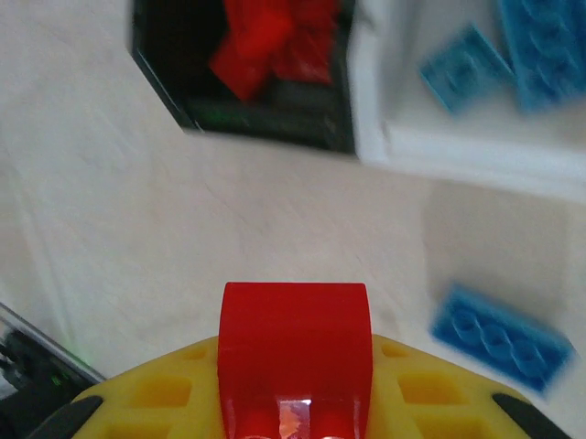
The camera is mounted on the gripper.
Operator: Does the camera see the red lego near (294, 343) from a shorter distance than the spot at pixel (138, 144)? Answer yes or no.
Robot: Yes.
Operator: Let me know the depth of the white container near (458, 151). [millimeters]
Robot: 166 millimeters.
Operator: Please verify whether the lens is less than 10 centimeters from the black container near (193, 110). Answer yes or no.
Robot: No.
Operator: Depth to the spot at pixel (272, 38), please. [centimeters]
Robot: 19.5 centimeters.
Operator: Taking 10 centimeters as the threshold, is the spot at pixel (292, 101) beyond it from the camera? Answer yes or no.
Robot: Yes.
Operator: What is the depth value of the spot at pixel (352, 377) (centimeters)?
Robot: 7.4 centimeters.
